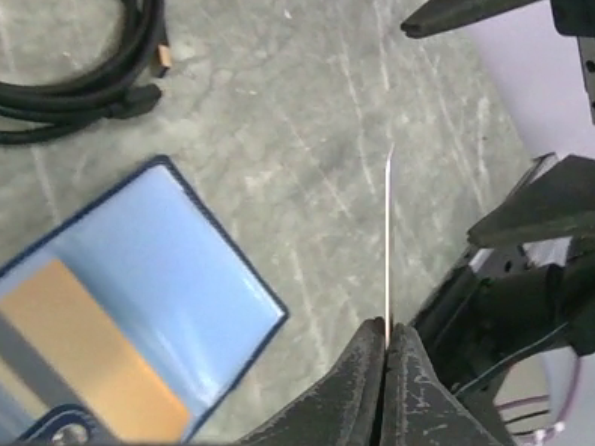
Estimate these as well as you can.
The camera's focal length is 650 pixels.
depth at the surface at (x=189, y=338):
299 mm
the surface at (x=383, y=158) range from camera:
469 mm
the surface at (x=502, y=36) depth value:
654 mm
